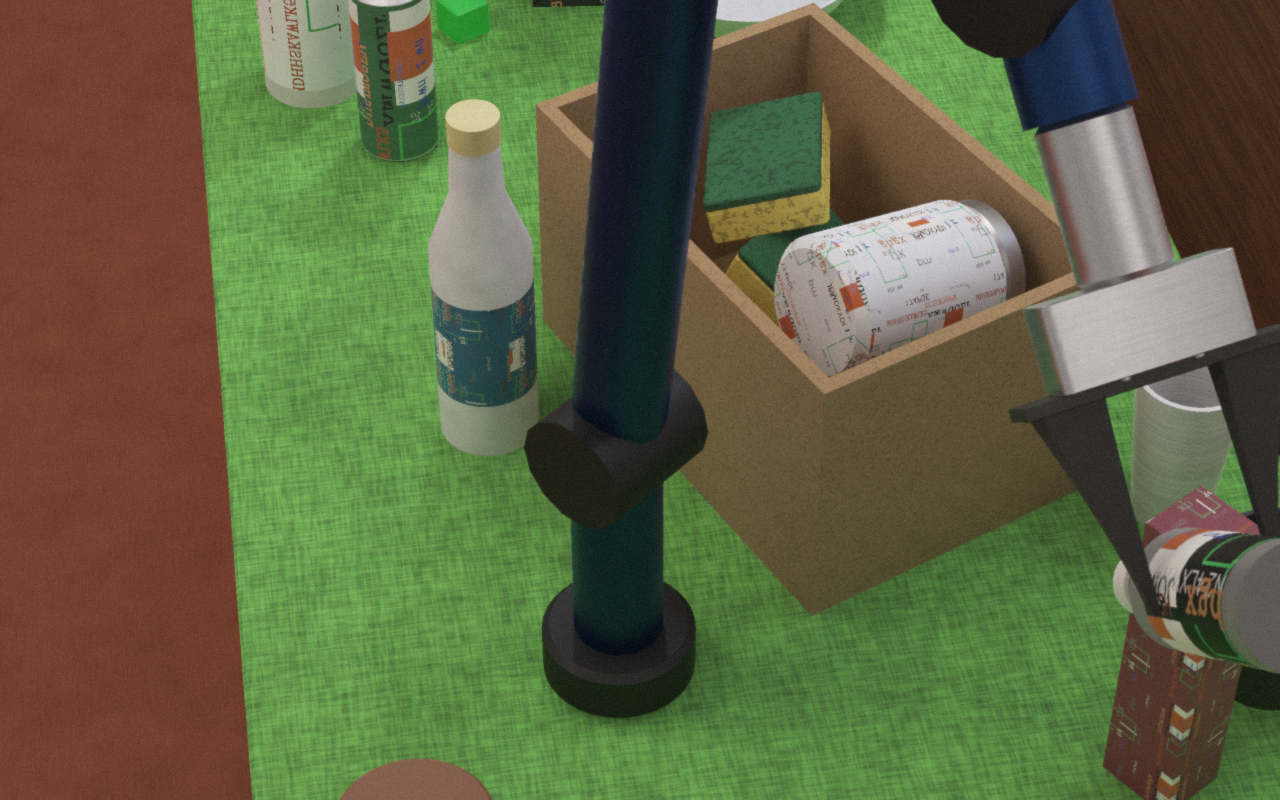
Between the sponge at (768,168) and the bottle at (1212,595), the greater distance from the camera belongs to the sponge.
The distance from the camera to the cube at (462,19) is 1.91m.
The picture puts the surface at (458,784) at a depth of 1.26m.
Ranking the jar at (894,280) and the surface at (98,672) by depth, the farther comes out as the surface at (98,672).
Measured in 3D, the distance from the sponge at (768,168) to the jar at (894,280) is 0.14m.
